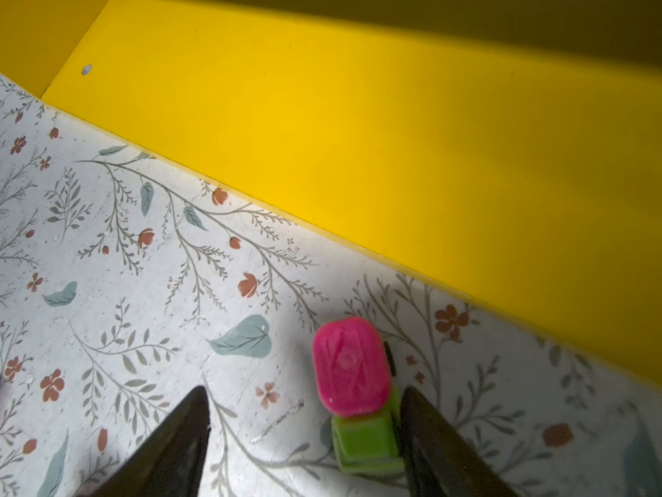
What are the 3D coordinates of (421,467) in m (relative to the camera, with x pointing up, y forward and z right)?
(-0.061, 0.088, 0.026)

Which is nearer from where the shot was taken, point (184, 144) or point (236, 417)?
point (236, 417)

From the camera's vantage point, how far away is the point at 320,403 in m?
0.124

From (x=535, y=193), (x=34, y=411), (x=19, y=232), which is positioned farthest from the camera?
(x=19, y=232)

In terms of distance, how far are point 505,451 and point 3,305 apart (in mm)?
292

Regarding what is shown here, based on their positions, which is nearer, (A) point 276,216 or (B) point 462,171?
(B) point 462,171

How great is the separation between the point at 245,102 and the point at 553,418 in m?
0.200

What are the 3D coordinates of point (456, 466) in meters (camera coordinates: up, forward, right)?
(-0.048, 0.070, 0.029)

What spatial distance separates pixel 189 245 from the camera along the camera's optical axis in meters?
0.156

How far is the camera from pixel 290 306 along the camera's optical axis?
0.137 m

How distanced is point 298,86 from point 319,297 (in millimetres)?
112

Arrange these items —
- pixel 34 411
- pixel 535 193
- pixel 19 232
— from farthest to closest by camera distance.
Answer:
1. pixel 19 232
2. pixel 34 411
3. pixel 535 193

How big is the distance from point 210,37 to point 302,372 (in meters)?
0.206

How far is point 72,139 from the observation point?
19.8 centimetres

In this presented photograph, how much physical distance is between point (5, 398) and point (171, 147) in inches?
6.79

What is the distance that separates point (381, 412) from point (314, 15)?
0.199 metres

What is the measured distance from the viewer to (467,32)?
143 mm

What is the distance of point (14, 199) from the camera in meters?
0.193

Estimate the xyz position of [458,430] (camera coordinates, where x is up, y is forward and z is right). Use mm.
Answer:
(-66, 114, 48)

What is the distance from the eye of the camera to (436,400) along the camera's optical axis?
0.386ft

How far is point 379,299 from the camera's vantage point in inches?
5.16

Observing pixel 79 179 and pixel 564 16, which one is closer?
pixel 564 16

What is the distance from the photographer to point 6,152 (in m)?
0.209
